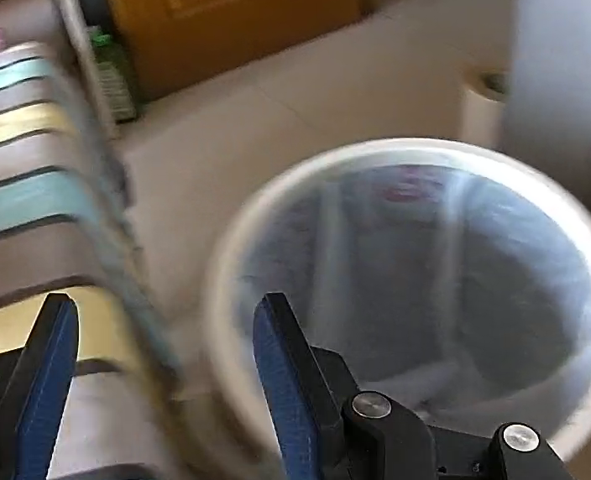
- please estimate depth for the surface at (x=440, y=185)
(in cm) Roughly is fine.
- 36 cm.
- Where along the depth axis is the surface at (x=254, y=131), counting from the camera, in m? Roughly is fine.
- 1.20 m.
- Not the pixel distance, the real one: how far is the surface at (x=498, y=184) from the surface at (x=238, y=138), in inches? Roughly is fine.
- 36 in.
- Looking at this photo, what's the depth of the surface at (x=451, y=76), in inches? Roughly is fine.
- 53 in.
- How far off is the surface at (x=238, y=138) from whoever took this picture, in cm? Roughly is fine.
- 118 cm.
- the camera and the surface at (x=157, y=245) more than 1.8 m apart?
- Nope.
